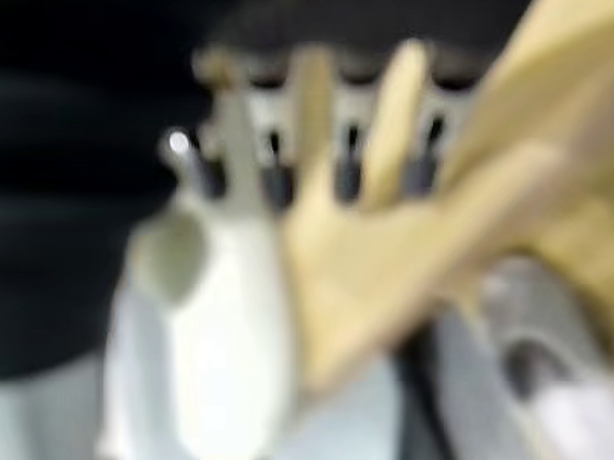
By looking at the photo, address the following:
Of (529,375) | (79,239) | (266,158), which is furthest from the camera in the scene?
(529,375)

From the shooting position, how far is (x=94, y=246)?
4.29 inches

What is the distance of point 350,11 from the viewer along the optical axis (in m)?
0.08

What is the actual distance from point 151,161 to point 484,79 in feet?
0.24

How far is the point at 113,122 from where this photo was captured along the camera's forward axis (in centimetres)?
9.7

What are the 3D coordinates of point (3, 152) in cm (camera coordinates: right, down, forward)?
(-5.6, -1.4, 9.3)

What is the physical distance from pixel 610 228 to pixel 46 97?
47.0 centimetres

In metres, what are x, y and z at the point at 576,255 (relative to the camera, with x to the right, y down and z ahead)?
(0.257, 0.025, 0.451)

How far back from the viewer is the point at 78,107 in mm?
92

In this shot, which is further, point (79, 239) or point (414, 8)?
point (79, 239)

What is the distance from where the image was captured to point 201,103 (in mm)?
85

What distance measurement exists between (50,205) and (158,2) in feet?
0.17

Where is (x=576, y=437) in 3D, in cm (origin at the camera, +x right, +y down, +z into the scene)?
(23.7, 18.2, 39.8)

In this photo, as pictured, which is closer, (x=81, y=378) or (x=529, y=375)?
(x=81, y=378)

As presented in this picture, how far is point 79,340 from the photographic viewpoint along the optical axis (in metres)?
0.10

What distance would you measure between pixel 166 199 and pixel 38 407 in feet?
0.17

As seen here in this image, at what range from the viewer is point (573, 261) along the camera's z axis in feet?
1.49

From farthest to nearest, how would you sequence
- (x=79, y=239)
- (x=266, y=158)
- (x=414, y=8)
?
(x=266, y=158)
(x=79, y=239)
(x=414, y=8)

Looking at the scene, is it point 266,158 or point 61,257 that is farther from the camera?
point 266,158

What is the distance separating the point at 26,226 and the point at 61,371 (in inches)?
1.21

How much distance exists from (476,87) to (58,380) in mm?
110

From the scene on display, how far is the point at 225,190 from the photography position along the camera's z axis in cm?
15.9

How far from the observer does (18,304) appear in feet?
0.30
